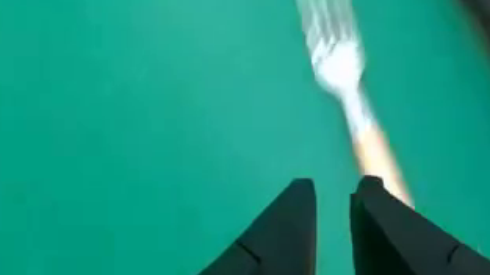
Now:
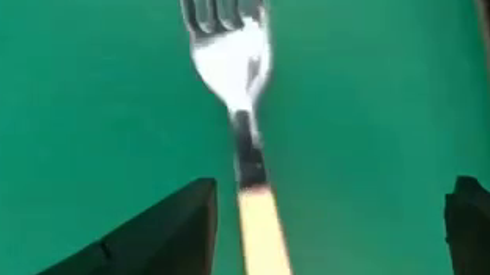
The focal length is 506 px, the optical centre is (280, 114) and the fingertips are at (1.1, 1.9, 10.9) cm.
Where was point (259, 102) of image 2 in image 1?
[361, 83]
